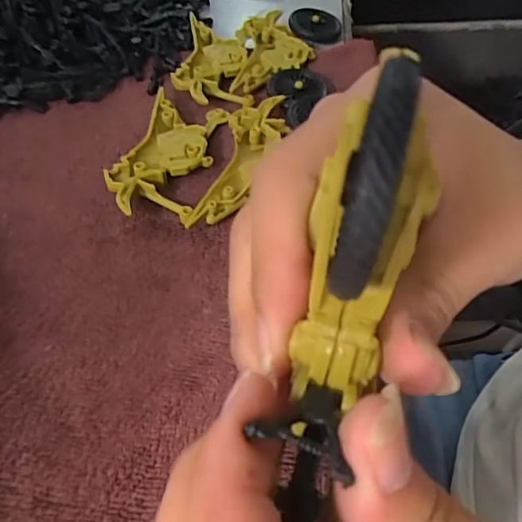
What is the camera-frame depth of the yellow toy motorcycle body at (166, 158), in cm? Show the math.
Opposite edges: (121, 211), (228, 112)
True size across the view ~ 8.1 cm
Size in pixels = sqrt((228 - 121)**2 + (211 - 112)**2) = 146 px
Focal length ~ 490 px
Depth = focal length * true size / size in pixels = 490 * 8.1 / 146 = 27.2 cm
